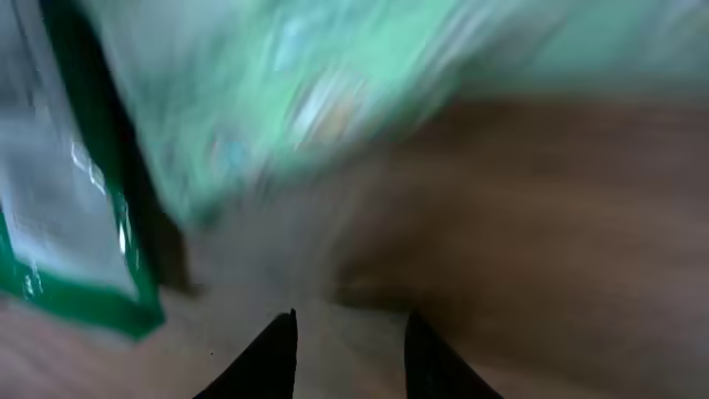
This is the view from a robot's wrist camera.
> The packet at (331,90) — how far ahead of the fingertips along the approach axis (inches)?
0.4 in
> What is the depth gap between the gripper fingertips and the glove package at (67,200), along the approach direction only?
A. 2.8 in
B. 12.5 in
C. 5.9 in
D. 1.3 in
D.
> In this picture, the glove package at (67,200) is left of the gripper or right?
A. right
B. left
B.
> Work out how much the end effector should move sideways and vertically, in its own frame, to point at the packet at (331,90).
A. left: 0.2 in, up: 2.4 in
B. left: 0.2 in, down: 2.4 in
A.
